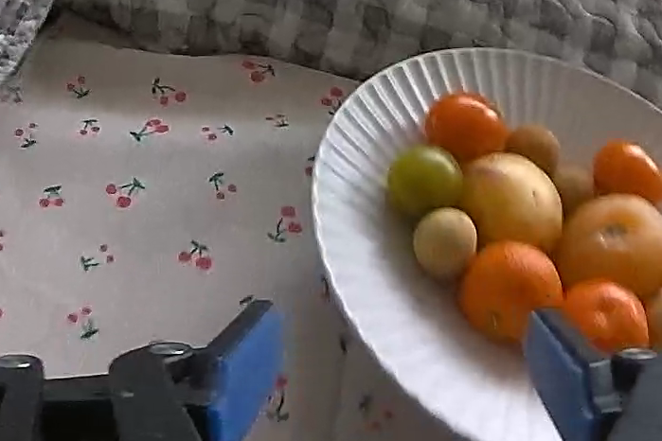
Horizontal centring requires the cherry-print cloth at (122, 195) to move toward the right.
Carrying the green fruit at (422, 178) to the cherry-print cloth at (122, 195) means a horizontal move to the left in the frame.
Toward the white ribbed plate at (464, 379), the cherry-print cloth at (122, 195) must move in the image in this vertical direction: down.
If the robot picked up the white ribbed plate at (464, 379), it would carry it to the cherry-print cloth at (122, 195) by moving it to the left in the frame.
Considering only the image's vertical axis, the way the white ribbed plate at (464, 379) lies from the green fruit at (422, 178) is down.
